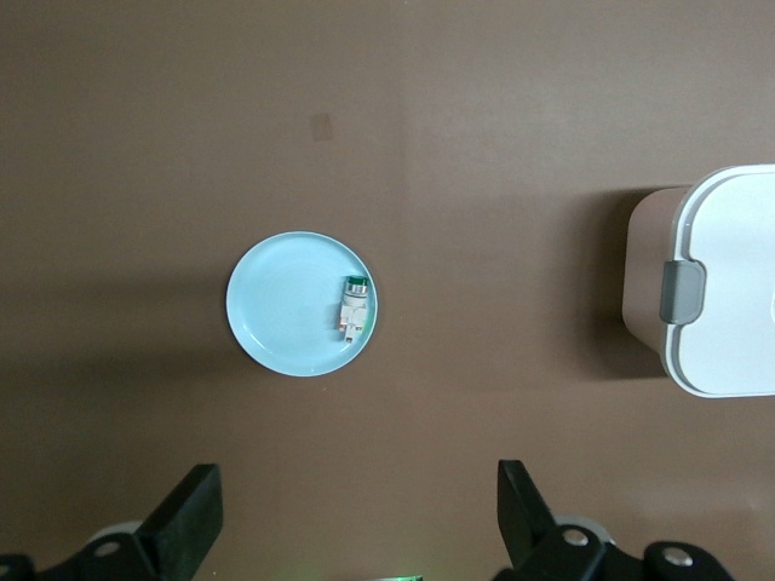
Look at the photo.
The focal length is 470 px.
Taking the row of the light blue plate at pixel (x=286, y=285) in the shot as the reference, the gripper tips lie below it.
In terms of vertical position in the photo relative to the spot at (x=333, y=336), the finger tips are further down.
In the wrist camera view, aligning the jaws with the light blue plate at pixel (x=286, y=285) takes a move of 12.2 centimetres to the left and 3.8 centimetres up.
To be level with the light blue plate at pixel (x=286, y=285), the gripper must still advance 42.8 centimetres.
